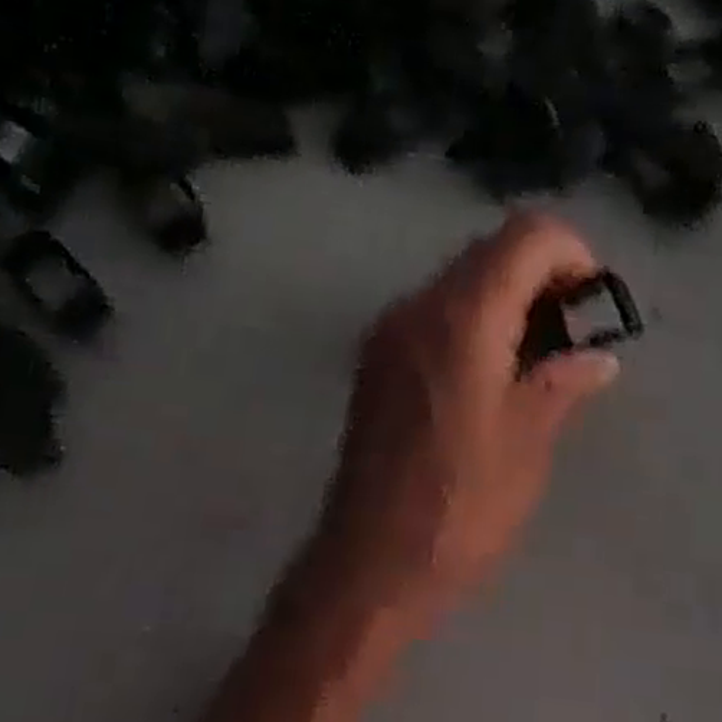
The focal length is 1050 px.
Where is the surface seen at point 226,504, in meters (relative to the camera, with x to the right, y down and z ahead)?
(-0.050, 0.053, 0.418)

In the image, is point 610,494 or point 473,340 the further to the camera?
point 610,494

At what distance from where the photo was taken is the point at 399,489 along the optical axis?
31.0cm

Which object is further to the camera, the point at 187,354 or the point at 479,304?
the point at 187,354

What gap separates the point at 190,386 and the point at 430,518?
0.145 metres

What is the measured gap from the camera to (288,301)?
1.378ft

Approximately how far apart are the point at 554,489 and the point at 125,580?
0.165 meters

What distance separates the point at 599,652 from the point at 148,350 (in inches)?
8.21

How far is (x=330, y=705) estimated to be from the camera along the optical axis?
312mm

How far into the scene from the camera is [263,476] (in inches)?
16.52

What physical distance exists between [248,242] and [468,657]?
0.180 m

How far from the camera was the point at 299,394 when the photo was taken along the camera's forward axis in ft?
1.384

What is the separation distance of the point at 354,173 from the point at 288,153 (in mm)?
28

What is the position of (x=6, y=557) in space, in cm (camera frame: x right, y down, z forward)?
(-12.4, 6.7, 39.9)

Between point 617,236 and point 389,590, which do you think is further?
point 617,236

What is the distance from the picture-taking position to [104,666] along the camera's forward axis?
1.324 ft

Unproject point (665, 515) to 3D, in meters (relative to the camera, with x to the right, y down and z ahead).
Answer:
(0.120, 0.060, 0.417)

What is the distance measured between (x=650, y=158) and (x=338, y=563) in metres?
0.210

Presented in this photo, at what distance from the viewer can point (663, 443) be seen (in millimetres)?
417

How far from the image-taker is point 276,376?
0.421m

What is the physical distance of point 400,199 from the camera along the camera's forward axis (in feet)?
1.385
